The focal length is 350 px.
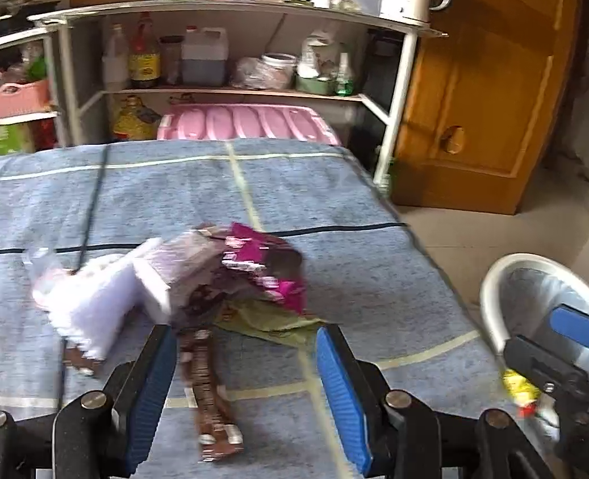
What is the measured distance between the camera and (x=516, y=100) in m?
1.157

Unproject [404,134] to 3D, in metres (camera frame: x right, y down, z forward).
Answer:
(0.421, -0.387, 1.227)

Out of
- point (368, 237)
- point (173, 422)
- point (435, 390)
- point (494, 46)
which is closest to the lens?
point (173, 422)

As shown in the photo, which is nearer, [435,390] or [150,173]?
[435,390]

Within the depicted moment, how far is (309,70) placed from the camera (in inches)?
45.17

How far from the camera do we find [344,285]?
0.290m

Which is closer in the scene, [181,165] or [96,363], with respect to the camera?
[96,363]

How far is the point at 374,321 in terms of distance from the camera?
264mm

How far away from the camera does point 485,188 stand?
140.9 cm

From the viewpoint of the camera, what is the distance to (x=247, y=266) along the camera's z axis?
211 mm

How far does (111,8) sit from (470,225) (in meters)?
1.522

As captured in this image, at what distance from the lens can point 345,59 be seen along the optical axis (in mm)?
1146

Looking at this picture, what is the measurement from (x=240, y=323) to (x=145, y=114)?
119.7 centimetres

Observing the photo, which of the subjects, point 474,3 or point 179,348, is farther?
point 474,3

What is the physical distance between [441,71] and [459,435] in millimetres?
1288

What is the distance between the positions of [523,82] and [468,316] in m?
1.353

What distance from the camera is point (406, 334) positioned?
0.260 meters

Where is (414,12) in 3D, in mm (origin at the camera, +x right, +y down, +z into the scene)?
(358, -626, 785)

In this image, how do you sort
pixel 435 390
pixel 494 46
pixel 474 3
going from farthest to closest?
pixel 494 46
pixel 474 3
pixel 435 390

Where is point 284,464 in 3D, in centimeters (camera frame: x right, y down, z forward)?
(-0.2, 12.8, 17.1)

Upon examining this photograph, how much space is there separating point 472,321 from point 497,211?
1506 mm

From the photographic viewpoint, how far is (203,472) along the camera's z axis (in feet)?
0.521

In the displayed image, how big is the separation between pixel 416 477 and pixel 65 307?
21.1 centimetres
